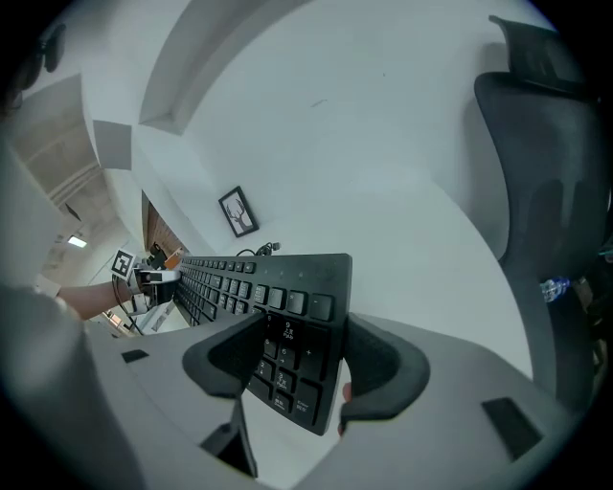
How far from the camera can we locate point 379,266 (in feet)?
0.713

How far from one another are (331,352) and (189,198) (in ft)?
2.358

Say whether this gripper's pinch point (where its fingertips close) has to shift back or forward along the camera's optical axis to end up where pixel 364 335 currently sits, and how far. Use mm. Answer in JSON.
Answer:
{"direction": "back", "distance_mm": 33}

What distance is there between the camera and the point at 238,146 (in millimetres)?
429

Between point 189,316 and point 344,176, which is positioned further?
point 344,176

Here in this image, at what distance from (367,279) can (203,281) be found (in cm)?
23.9

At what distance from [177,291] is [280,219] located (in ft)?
1.384

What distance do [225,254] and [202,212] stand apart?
0.212 meters

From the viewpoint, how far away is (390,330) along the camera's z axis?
0.068m

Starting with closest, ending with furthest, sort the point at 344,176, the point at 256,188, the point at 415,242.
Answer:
the point at 415,242
the point at 344,176
the point at 256,188

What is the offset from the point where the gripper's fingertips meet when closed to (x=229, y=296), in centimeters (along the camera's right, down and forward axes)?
(-7.1, 0.2, 2.6)

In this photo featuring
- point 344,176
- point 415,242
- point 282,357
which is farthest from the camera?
point 344,176

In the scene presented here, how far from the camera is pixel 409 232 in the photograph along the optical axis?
230 millimetres

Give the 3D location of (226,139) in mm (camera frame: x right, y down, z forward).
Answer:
(-289, -375, 419)

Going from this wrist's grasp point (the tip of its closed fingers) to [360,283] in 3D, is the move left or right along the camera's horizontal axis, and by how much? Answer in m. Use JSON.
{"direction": "right", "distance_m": 0.092}

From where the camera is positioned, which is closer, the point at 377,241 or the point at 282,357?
the point at 282,357

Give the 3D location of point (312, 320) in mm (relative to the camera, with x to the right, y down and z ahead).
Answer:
(4, 55, 95)

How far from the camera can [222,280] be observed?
0.472 ft

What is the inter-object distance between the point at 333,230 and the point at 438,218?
0.744 ft

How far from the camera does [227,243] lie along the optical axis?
25.46 inches

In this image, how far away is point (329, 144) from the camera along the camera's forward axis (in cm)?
34.7

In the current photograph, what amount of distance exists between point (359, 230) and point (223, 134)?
56.3 centimetres

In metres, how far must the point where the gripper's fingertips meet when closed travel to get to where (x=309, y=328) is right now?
0.018

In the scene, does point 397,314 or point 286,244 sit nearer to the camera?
point 397,314

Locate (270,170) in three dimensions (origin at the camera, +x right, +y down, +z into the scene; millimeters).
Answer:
(-122, -245, 456)

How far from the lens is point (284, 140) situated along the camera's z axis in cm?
37.5

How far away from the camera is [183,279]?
0.780 ft
